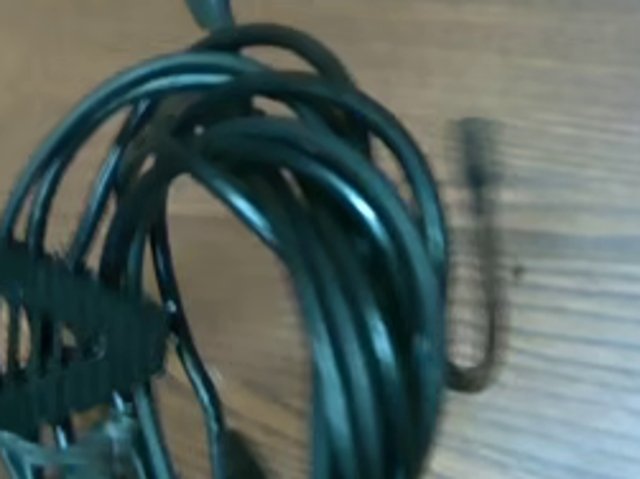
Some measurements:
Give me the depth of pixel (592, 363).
Depth: 34.2 centimeters.
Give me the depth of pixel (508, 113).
Depth: 38.3 centimeters.
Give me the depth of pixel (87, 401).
Depth: 17.1 centimeters.
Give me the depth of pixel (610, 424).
Depth: 33.3 centimeters.
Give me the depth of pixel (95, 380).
Depth: 17.2 centimeters.
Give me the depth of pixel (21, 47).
Depth: 50.5 centimeters.
